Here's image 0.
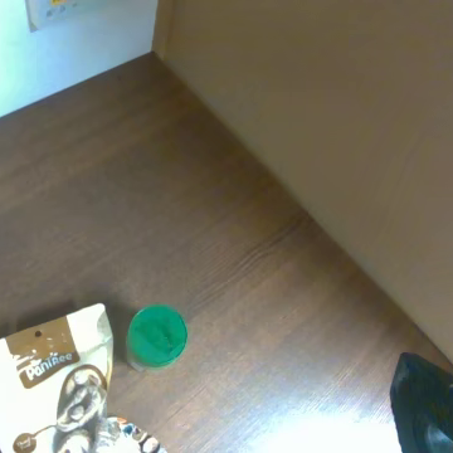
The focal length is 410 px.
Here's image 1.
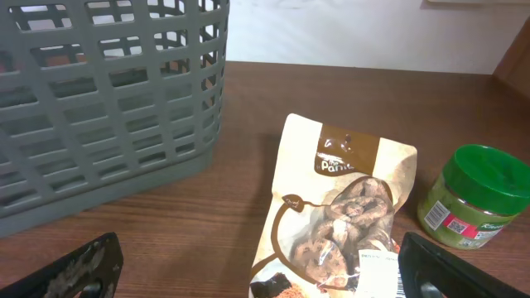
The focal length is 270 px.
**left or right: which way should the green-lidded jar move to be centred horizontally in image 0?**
Right

